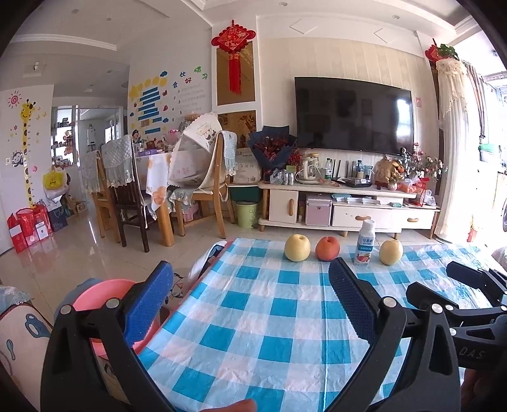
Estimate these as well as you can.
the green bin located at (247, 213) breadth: 208mm
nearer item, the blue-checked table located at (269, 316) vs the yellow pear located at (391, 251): the blue-checked table
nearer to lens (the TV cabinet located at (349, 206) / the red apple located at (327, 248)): the red apple
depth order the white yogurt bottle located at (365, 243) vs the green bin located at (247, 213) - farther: the green bin
